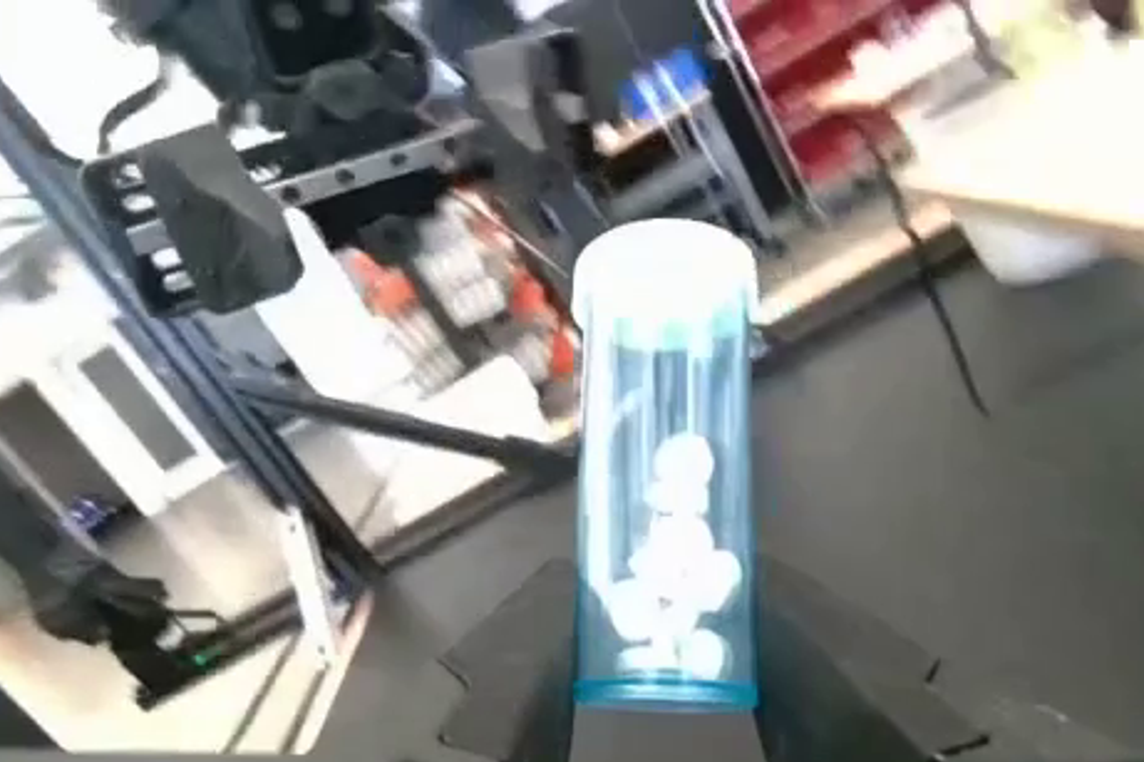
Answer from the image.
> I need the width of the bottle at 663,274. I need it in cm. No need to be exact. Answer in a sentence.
The breadth of the bottle at 663,274 is about 2 centimetres.
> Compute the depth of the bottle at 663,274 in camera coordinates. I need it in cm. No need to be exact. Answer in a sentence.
The range from the camera to the bottle at 663,274 is 11 centimetres.
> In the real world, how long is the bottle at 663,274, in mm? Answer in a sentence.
The estimated length of the bottle at 663,274 is 66 millimetres.
